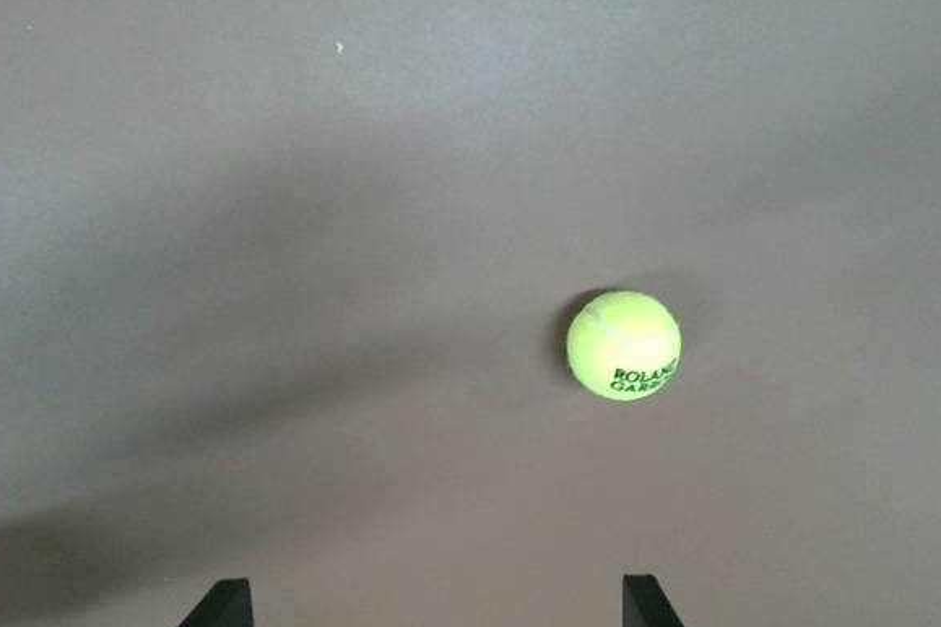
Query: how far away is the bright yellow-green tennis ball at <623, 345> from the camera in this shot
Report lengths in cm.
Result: 35.8 centimetres.
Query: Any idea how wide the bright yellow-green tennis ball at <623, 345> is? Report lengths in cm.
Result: 6.7 centimetres.
